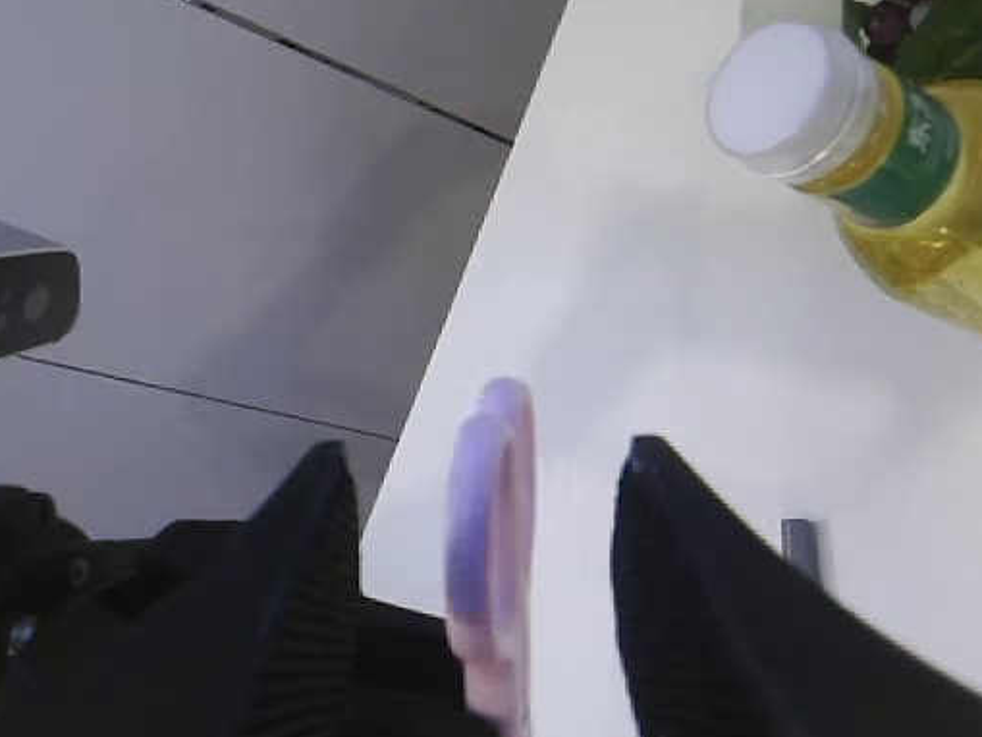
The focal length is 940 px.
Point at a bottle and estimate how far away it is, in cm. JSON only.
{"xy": [967, 207], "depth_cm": 26.8}
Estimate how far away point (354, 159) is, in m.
1.108
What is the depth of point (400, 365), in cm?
125.3
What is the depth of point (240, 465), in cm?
119.9
